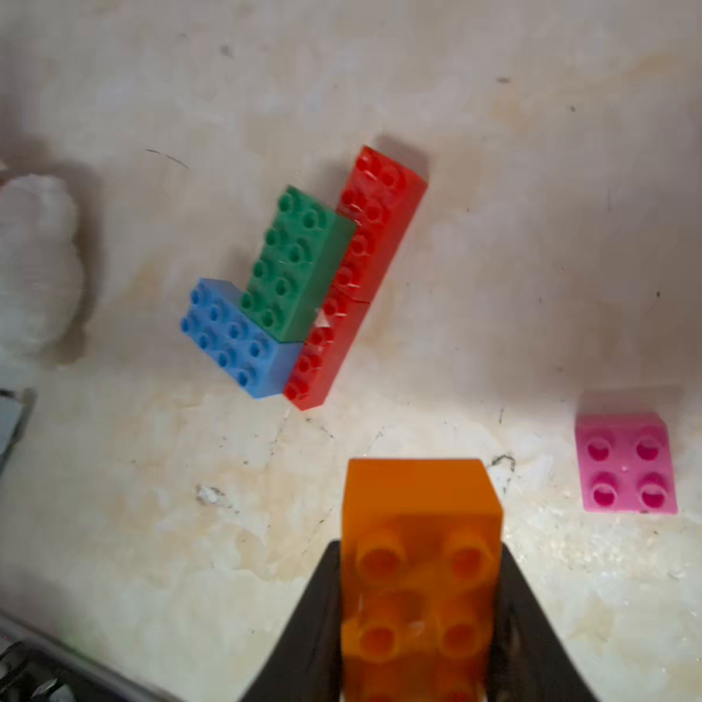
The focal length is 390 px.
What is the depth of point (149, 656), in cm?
30.5
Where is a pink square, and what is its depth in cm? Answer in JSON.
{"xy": [620, 442], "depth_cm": 15.3}
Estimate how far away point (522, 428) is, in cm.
18.7
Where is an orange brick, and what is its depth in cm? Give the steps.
Position in the image: (422, 510)
Edge pixels: (341, 580), (496, 581)
Size in pixels = sqrt((496 - 341)**2 + (581 - 580)**2) = 155 px
True size ~ 3.1 cm
Distance = focal length * true size / size in pixels = 390 * 3.1 / 155 = 7.8 cm
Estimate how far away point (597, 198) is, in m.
0.171
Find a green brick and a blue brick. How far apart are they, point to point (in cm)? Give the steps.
Green brick: at (309, 235), depth ~ 18.6 cm
Blue brick: at (227, 334), depth ~ 20.5 cm
Offset across the image ~ 6.4 cm
Depth offset = 20.5 - 18.6 = 1.9 cm
Total distance = sqrt(offset across the image**2 + depth offset**2) = sqrt(6.4**2 + 1.9**2) = 6.7 cm
